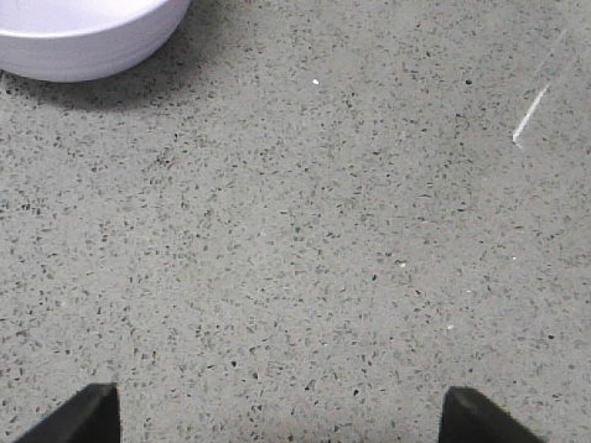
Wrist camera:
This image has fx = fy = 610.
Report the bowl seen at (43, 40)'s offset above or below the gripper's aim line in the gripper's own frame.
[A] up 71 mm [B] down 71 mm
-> A
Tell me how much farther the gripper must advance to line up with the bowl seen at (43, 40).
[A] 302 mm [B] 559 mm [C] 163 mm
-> C
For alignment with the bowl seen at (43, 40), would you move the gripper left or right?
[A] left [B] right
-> A
